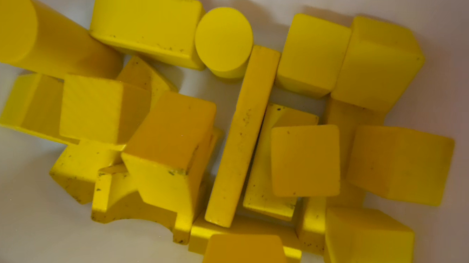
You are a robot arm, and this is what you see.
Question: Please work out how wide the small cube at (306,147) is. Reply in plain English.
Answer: My estimate is 0.030 metres.

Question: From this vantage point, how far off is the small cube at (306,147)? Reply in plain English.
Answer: Its depth is about 0.105 metres.

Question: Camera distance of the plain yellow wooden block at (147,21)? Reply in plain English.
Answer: Roughly 0.124 metres.

